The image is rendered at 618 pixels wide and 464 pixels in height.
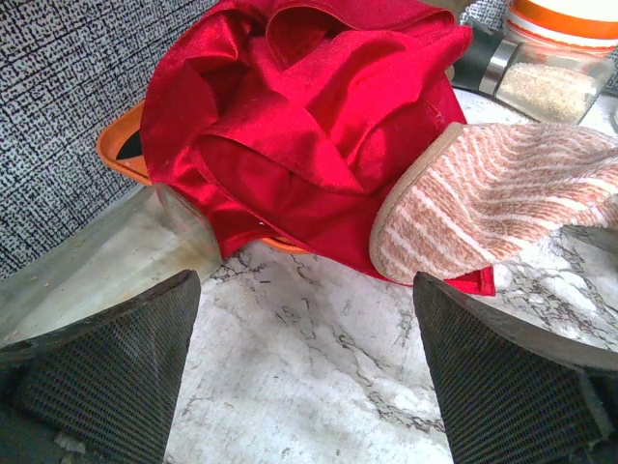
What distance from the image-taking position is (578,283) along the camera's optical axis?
25.4 centimetres

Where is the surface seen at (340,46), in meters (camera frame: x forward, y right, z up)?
(0.282, 0.024, 0.140)

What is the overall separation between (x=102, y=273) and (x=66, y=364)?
0.634 feet

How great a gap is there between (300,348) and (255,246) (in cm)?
7.9

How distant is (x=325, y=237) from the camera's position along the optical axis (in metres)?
0.252

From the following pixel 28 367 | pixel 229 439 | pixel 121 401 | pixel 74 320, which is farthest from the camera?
pixel 74 320

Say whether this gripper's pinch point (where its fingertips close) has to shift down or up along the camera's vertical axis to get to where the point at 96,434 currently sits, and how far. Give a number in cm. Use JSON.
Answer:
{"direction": "down", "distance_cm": 2.5}

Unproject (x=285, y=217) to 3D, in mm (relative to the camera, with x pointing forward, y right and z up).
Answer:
(266, -16, 11)

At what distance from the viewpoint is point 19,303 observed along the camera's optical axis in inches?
7.83

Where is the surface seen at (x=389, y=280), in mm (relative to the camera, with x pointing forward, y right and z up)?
(244, 52, -30)

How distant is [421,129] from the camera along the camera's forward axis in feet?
0.918

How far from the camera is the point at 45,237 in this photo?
0.969ft

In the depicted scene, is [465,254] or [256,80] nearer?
[465,254]

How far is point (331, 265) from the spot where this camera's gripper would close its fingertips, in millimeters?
109

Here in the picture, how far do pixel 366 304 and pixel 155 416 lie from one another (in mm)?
154

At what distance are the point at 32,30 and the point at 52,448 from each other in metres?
0.273

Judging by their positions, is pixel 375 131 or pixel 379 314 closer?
pixel 379 314

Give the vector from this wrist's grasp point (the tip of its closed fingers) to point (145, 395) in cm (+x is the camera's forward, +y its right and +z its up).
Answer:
(-4.7, -3.9, -2.7)

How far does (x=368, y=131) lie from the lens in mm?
267

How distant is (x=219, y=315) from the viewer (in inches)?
9.15

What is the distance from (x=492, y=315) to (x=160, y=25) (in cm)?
34.5

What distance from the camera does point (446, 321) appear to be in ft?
0.370

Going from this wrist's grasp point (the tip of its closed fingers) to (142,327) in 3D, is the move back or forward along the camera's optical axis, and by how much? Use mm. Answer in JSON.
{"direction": "back", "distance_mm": 49}

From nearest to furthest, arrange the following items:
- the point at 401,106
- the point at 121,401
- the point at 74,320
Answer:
the point at 121,401, the point at 74,320, the point at 401,106

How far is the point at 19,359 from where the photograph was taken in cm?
6.5

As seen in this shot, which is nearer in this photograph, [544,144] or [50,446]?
[50,446]

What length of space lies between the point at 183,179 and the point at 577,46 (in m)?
0.361
